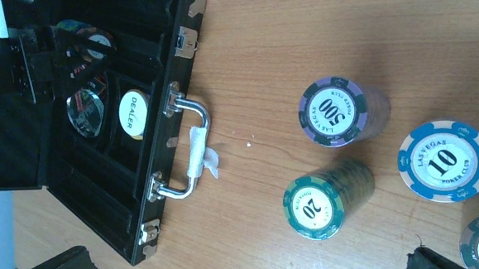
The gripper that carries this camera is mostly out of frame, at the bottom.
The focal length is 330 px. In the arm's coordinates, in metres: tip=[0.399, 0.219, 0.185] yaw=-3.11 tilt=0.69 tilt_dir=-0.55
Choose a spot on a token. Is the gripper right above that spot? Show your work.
Token: at (445, 157)
Spot straight below the gripper: (384, 178)
Error right in the picture ≈ 0.042 m
Error up in the picture ≈ 0.025 m
Picture right, in the arm's axes = (cos(yaw), sin(yaw)) = (cos(-3.11), sin(-3.11)) = (-1.000, -0.032)
Picture up, in the arm's axes = (-sin(yaw), cos(yaw)) = (0.032, -1.000)
Move = error right × picture right + error up × picture up = 0.042 × (-1.000, -0.032) + 0.025 × (0.032, -1.000) = (-0.041, -0.026) m
Target = tip + move = (0.399, 0.219) + (-0.041, -0.026) = (0.358, 0.193) m
Distance to move = √((-0.041)² + (-0.026)²) = 0.049 m
Lined up (within 0.02 m)? 0.049 ≥ 0.02, so no
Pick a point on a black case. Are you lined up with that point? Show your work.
Black case: at (33, 149)
Spot straight below the gripper: (384, 178)
Error right in the picture ≈ -0.432 m
Error up in the picture ≈ -0.002 m
Picture right, in the arm's axes = (cos(yaw), sin(yaw)) = (cos(-3.11), sin(-3.11)) = (-1.000, -0.032)
Picture up, in the arm's axes = (-sin(yaw), cos(yaw)) = (0.032, -1.000)
Move = error right × picture right + error up × picture up = -0.432 × (-1.000, -0.032) + (-0.002) × (0.032, -1.000) = (0.432, 0.016) m
Target = tip + move = (0.399, 0.219) + (0.432, 0.016) = (0.831, 0.235) m
Distance to move = √(0.432² + 0.016²) = 0.432 m
Lined up (within 0.02 m)? 0.432 ≥ 0.02, so no
